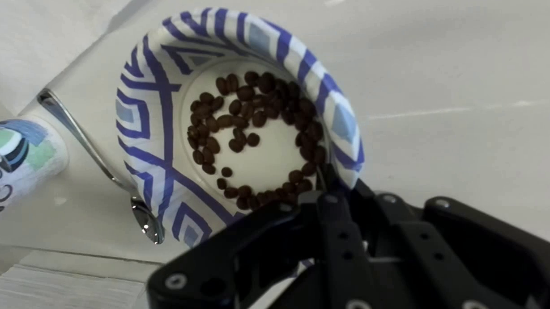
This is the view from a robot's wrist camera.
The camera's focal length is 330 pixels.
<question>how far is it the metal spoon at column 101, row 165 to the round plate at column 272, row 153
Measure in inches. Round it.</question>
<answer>8 inches</answer>
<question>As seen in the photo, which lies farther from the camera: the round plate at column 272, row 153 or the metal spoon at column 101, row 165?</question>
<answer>the metal spoon</answer>
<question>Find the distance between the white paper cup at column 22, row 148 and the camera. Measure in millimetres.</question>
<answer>265 millimetres</answer>
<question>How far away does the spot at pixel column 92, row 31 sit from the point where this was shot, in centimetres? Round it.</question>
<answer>24 centimetres</answer>
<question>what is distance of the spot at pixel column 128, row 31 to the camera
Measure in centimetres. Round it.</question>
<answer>23 centimetres</answer>
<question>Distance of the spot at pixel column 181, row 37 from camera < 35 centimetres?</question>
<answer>yes</answer>
